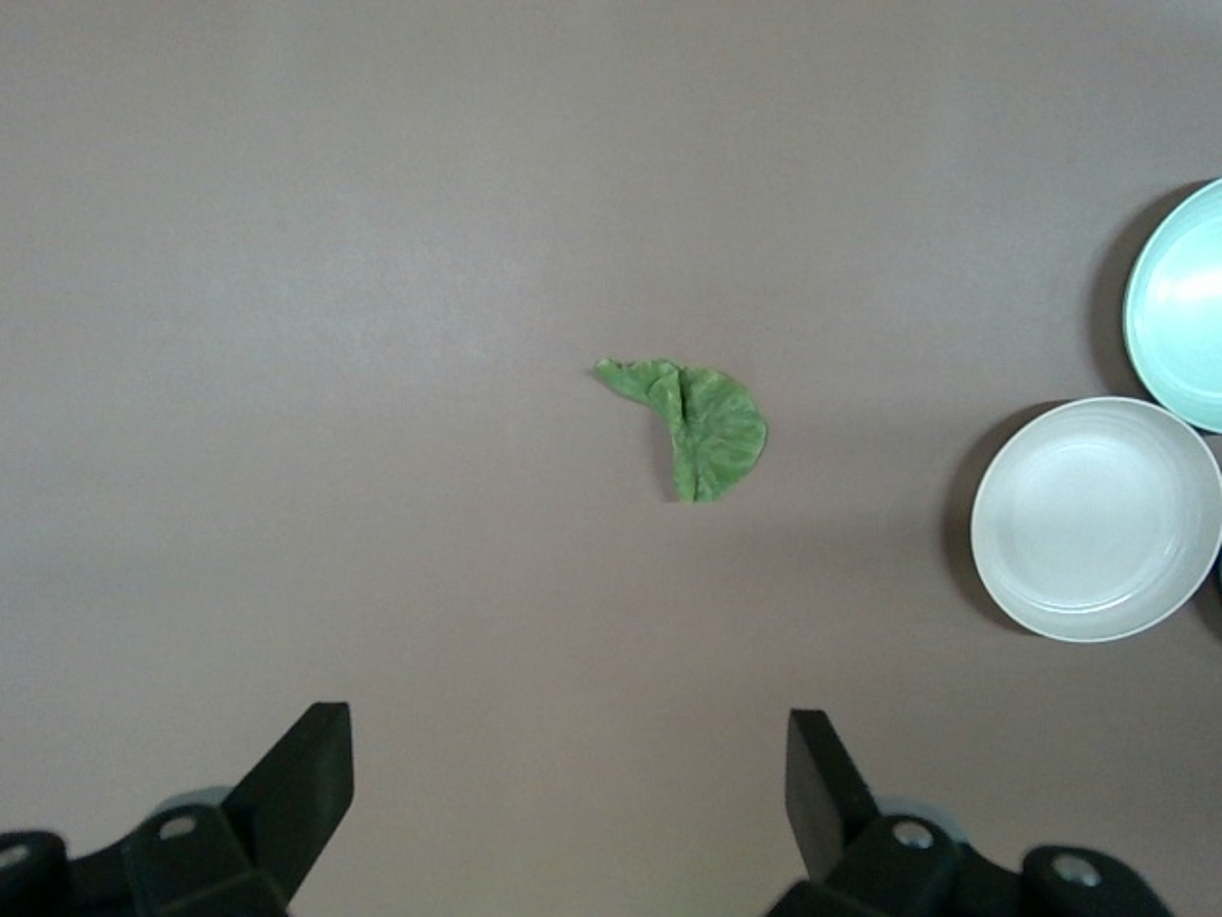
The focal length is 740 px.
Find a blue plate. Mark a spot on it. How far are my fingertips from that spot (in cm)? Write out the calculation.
Where the fingertips would meet: pixel (570, 746), depth ≈ 16.4 cm
Blue plate: pixel (1173, 297), depth ≈ 56.9 cm
Ahead = object depth - fingertip depth = 56.9 - 16.4 = 40.5 cm
Right of the fingertips ≈ 44.2 cm
Down from the fingertips ≈ -19.4 cm
Straight-line distance = sqrt(ahead^2 + right^2 + down^2) = sqrt(40.5^2 + 44.2^2 + (-19.4)^2) = 63.0 cm
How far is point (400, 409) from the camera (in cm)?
60.7
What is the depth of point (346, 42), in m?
0.57
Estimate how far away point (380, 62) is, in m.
0.57
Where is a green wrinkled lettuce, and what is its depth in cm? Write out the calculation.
Position in the image: (718, 430)
Edge pixels: (657, 360), (737, 481)
Size in pixels = sqrt((737 - 657)^2 + (481 - 360)^2) = 145 px
Physical size ≈ 11.8 cm
Distance = focal length * physical size / size in pixels = 740 * 11.8 / 145 = 60.2 cm
